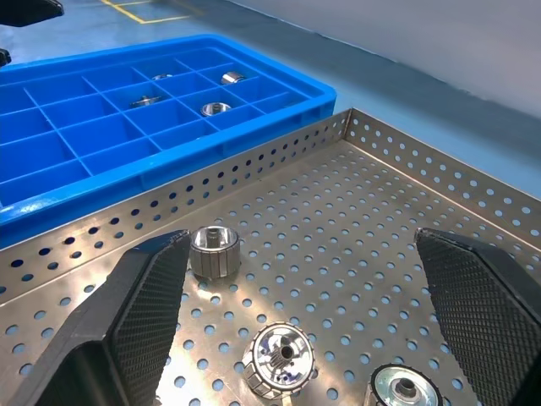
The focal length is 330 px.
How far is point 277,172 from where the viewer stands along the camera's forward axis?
13.97 inches

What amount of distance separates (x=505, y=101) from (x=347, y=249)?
1.335 ft

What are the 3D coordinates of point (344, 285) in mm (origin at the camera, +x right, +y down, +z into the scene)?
(58, 64, 254)

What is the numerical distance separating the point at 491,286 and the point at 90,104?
0.407 m

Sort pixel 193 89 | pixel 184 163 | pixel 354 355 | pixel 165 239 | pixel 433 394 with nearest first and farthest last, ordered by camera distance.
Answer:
pixel 165 239, pixel 433 394, pixel 354 355, pixel 184 163, pixel 193 89

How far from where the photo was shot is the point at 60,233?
22.4 centimetres

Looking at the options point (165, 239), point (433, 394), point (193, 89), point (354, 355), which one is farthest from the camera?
point (193, 89)

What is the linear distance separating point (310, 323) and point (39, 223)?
0.192 metres

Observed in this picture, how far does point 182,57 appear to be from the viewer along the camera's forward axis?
49.1cm

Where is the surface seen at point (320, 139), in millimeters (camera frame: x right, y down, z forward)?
(61, -70, 385)

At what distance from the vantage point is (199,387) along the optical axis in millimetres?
194

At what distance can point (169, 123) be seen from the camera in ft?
1.283

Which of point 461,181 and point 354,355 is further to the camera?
point 461,181

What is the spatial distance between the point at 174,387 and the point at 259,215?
0.156 metres

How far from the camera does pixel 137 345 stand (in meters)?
0.065

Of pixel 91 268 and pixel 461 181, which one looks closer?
pixel 91 268

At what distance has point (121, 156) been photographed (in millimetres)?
307

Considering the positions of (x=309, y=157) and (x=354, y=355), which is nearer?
(x=354, y=355)

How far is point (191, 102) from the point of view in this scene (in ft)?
1.309

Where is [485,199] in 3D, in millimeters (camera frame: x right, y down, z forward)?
(204, -1, 312)

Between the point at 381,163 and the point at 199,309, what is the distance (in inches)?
10.24

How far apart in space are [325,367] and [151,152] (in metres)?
0.239

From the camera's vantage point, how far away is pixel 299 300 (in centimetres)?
24.2
